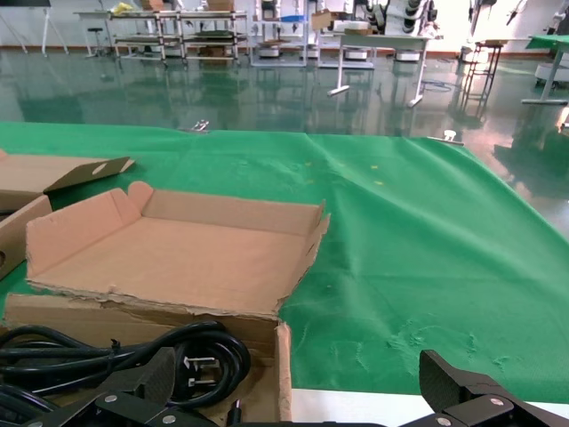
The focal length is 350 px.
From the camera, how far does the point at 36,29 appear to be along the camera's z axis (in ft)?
17.233

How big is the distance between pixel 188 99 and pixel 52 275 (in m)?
3.559

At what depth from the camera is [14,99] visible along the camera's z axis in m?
3.600

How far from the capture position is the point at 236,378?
0.809 feet

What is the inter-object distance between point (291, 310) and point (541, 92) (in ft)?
14.208

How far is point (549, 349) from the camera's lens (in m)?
0.283

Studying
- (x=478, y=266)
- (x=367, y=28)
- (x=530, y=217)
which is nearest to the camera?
(x=478, y=266)

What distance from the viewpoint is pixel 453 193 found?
508 millimetres

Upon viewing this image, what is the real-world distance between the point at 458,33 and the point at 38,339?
498.3 cm

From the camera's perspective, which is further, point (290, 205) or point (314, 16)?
point (314, 16)

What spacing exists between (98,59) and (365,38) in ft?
14.128

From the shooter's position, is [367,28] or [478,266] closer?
[478,266]

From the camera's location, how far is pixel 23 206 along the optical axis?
0.417 m

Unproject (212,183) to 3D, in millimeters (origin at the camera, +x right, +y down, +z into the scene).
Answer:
(-113, -49, 537)

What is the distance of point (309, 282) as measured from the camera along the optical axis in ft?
1.164

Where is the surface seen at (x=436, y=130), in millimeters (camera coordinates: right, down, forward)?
(1190, -671, 2739)

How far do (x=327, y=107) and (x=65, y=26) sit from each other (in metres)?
4.600

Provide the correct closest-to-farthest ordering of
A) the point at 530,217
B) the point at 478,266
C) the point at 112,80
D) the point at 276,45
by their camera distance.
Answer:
the point at 478,266 → the point at 530,217 → the point at 112,80 → the point at 276,45

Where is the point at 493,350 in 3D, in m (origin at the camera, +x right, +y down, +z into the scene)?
(0.171, 0.111, 0.284)

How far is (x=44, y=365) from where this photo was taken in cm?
24.6

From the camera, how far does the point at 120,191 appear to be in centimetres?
42.9

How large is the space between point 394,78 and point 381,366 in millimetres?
4231

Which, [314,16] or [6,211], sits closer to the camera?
[6,211]
